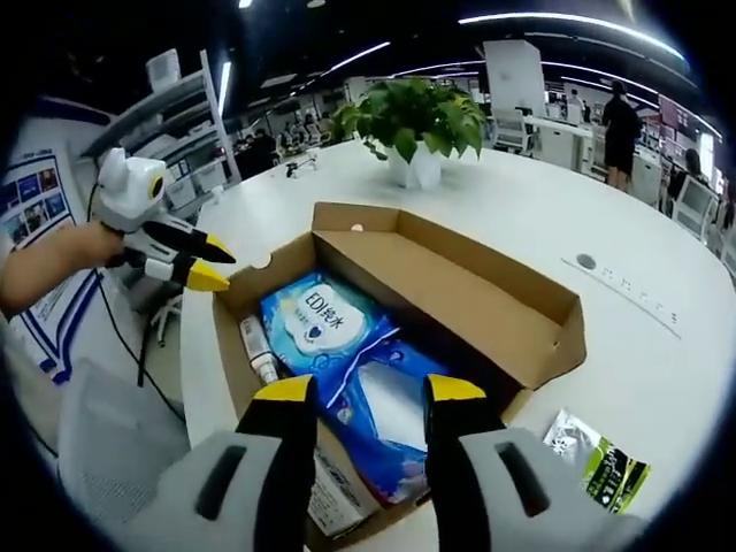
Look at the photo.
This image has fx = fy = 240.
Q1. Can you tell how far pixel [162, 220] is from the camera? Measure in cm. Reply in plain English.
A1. Seen from the camera, pixel [162, 220] lies at a depth of 20.6 cm.

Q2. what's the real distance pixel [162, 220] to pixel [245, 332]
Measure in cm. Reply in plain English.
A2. The direct distance between pixel [162, 220] and pixel [245, 332] works out to 17.6 cm.

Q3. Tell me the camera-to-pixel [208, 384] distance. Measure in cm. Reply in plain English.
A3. Along the camera's viewing axis, pixel [208, 384] is 24.4 cm out.

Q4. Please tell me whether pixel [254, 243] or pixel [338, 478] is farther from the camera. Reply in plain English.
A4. Comparing how far pixel [254, 243] and pixel [338, 478] are from the camera, the farther is pixel [254, 243].

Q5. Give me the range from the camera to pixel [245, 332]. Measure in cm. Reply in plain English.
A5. In camera coordinates, pixel [245, 332] has a depth of 26.5 cm.

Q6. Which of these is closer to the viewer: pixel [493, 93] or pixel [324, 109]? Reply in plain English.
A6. Weighing pixel [493, 93] against pixel [324, 109] for camera distance, the nearer is pixel [493, 93].

